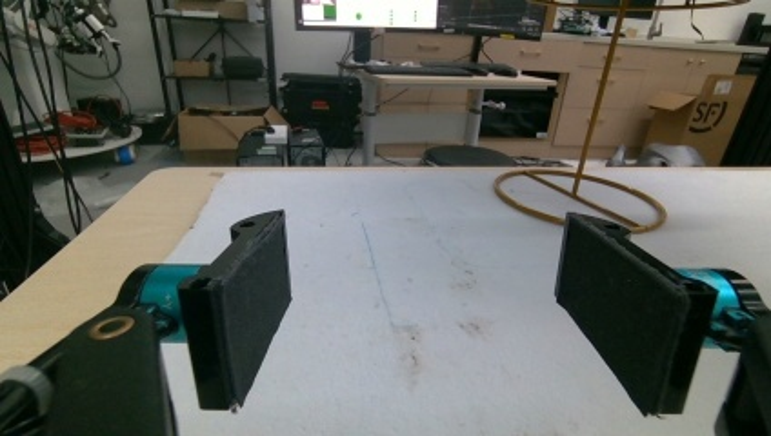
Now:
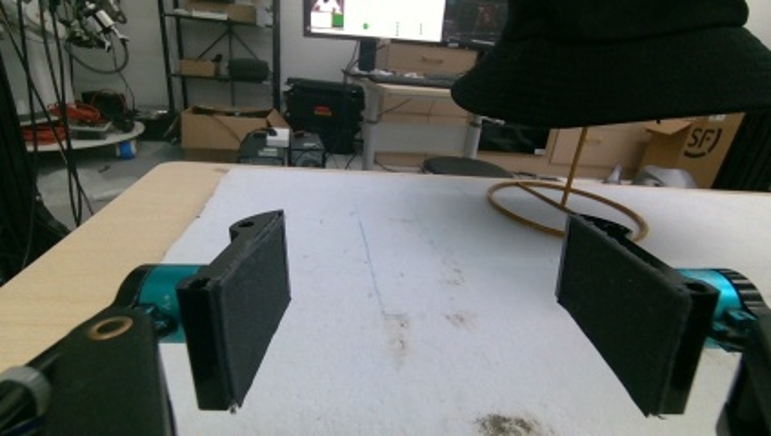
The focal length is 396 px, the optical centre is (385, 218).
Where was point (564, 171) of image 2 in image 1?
[568, 154]
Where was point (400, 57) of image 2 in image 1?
[396, 46]
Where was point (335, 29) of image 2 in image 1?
[328, 21]
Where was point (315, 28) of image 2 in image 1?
[307, 21]
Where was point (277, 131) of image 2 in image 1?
[275, 129]
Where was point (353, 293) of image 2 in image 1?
[359, 304]
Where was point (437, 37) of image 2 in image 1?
[432, 23]
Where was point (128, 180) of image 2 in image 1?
[127, 186]
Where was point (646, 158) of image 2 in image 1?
[650, 136]
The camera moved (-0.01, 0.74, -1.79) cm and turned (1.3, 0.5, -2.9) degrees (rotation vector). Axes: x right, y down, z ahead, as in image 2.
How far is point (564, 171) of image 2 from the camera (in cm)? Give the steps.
In image 1: (568, 154)
Lens distortion: small
Corrected for the turn = (568, 154) rotated by (-1.3, -0.5, 2.9) degrees = (566, 173)
Shift in x = 566 - 564 = 2 px, too small to triangulate
Depth ≈ 296.0 cm
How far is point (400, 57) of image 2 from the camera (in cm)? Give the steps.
In image 1: (396, 46)
Lens distortion: small
Corrected for the turn = (396, 46) rotated by (-1.3, -0.5, 2.9) degrees = (401, 57)
Shift in x = 401 - 400 = 1 px, too small to triangulate
Depth ≈ 252.4 cm
